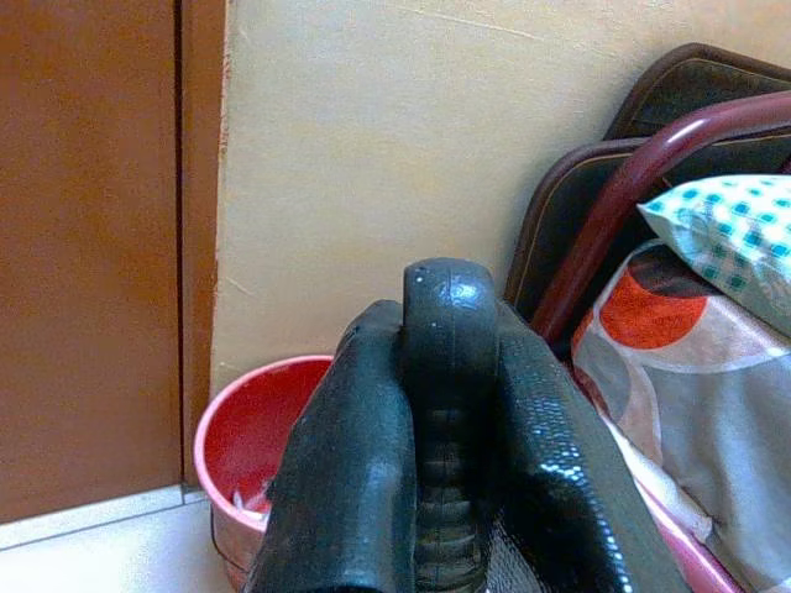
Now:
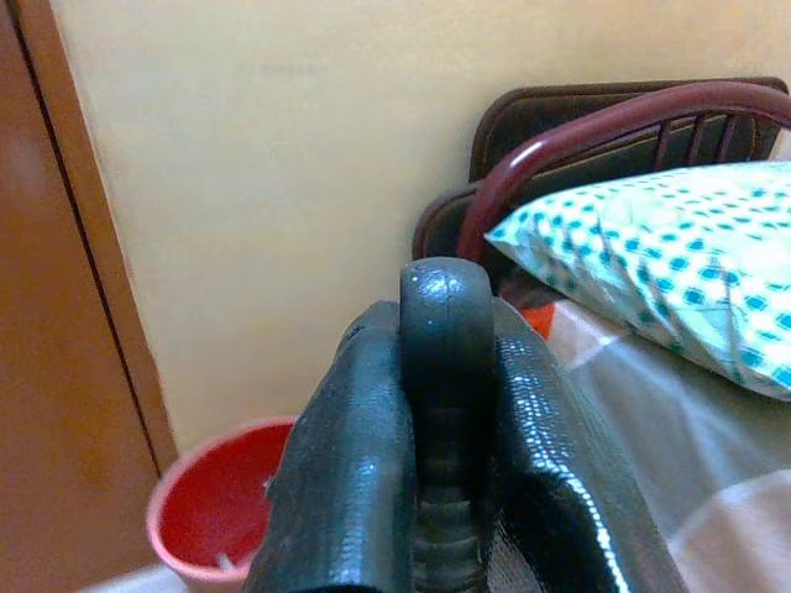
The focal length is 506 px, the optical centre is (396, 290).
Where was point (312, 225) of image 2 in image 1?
[439, 146]
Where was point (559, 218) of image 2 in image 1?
[743, 205]
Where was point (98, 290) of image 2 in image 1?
[176, 168]
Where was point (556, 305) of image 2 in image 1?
[709, 300]
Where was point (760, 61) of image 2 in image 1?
out of view
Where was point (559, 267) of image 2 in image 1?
[729, 260]
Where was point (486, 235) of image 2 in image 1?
[639, 204]
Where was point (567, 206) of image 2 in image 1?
[755, 195]
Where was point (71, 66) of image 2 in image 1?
out of view
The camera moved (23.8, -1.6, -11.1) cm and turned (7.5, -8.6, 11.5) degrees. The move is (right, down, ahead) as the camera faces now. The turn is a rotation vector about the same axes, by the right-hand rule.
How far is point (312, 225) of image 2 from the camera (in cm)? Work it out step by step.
In image 1: (439, 146)
Lens distortion: small
Corrected for the turn = (439, 146) rotated by (-7.5, 8.6, -11.5) degrees = (491, 200)
Parallax in x = 491 − 312 = 179 px
Pixels from centre = 491 − 396 = 95 px
Depth = (focal length × move right − pixels from centre × move ahead) ÷ parallax = (506 × 23.8 − 95 × (-11.1)) ÷ 179 = (12042.8 − (-1054.5)) ÷ 179 = 13097.3 ÷ 179 = 73.2 cm
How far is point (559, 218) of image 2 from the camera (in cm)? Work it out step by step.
In image 1: (743, 205)
Lens distortion: small
Corrected for the turn = (743, 205) rotated by (-7.5, 8.6, -11.5) degrees = (837, 184)
Parallax in x = 837 − 559 = 278 px
Pixels from centre = 837 − 396 = 441 px
Depth = (focal length × move right − pixels from centre × move ahead) ÷ parallax = (506 × 23.8 − 441 × (-11.1)) ÷ 278 = (12042.8 − (-4895.1)) ÷ 278 = 16937.9 ÷ 278 = 60.9 cm
